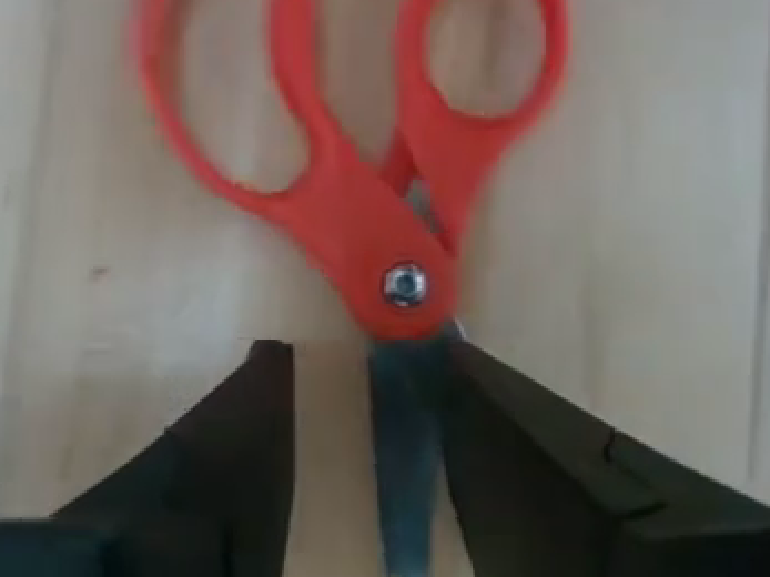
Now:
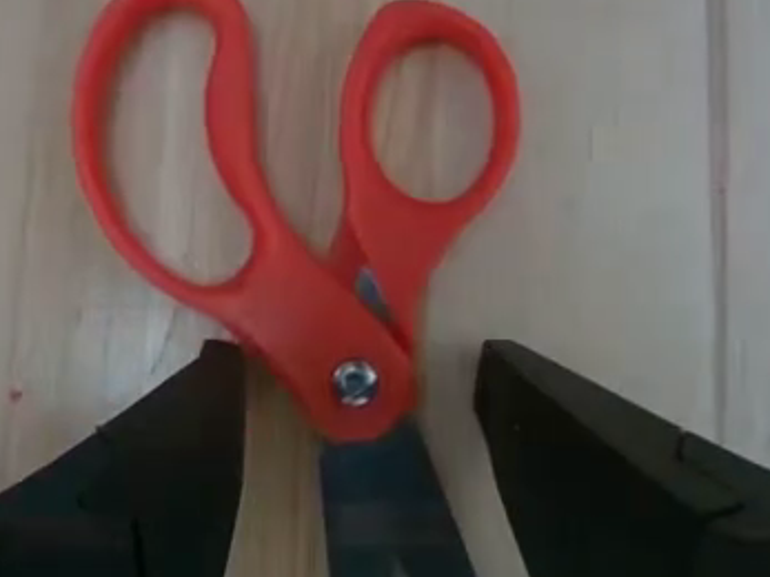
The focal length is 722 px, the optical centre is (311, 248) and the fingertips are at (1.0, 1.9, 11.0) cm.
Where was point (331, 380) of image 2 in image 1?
[383, 282]
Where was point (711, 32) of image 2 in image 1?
out of view
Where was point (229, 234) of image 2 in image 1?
[290, 150]
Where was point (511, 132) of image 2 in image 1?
[561, 46]
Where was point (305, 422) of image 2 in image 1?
[356, 321]
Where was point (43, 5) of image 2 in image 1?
out of view
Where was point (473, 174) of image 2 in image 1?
[525, 90]
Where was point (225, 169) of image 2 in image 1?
[282, 78]
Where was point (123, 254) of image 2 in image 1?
[183, 160]
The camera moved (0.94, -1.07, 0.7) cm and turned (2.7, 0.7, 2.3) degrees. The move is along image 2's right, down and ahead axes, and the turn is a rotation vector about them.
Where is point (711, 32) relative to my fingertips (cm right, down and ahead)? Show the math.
In image 1: out of view, so can't triangulate
Estimated depth ≈ 11.1 cm
Right of the camera = (x − centre x) × depth ÷ focal length = (711 − 311) × 11.1 ÷ 722 = 6.1 cm
Down from the camera = (y − centre y) × depth ÷ focal length = (32 − 248) × 11.1 ÷ 722 = -3.3 cm
Offset = (right, down, depth) − fingertips = (6.1, -3.3, 11.1) − (1.0, 1.9, 11.0) = (5.1, -5.2, 0.1) cm
Would the fingertips close on that exact spot? no
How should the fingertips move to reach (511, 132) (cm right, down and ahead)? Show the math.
In image 1: (561, 46)
Lens distortion: small
With the camera's turn undone = (561, 46) rotated by (-2.7, -0.7, -2.3) degrees = (541, 73)
Parallax in y = 73 − 132 = -59 px
Pixels from centre = 73 − 248 = -175 px
Depth = (focal length × move down − pixels from centre × move ahead) ÷ parallax = (722 × (-1.07) − (-175) × 0.7) ÷ (-59) = (-772.54 − (-122.5)) ÷ (-59) = -650.04 ÷ (-59) = 11.0 cm
Right of the camera = (x − centre x) × depth ÷ focal length = (511 − 311) × 11.0 ÷ 722 = 3.0 cm
Down from the camera = (y − centre y) × depth ÷ focal length = (132 − 248) × 11.0 ÷ 722 = -1.8 cm
Offset = (right, down, depth) − fingertips = (3.0, -1.8, 11.0) − (1.0, 1.9, 11.0) = (2.0, -3.7, 0.0) cm
Would the fingertips close on that exact spot? no
